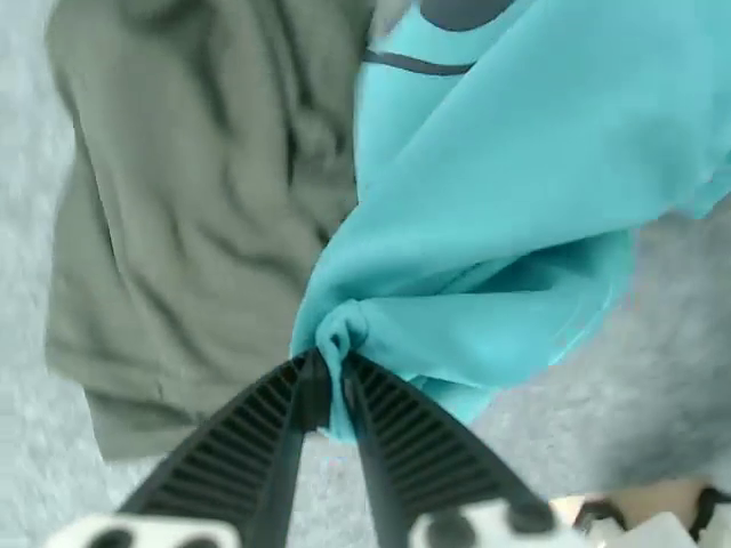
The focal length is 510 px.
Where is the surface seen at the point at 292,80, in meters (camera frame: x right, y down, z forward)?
(-0.028, -0.077, 0.204)

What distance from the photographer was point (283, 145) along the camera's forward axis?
208 millimetres

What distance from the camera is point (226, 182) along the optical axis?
8.81 inches

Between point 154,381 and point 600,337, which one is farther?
point 154,381

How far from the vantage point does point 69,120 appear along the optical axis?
0.792 ft

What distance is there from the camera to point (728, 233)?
213mm

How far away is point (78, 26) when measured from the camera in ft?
0.65

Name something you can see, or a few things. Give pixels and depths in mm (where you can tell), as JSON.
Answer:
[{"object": "teal shirt", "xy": [514, 204]}, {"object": "pinched cloth", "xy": [194, 228], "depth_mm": 233}]

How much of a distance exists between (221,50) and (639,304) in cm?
20.5

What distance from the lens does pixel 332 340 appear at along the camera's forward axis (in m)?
0.13

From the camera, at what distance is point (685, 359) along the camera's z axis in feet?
0.74

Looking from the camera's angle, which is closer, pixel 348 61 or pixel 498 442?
pixel 348 61

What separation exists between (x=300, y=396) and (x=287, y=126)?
0.422 feet

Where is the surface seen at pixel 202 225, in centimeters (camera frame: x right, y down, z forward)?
(-7.3, -2.2, 23.2)

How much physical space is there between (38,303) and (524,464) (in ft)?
0.84

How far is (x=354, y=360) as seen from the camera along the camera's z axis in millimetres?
125

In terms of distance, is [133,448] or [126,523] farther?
[133,448]

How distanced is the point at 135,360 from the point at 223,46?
6.07 inches
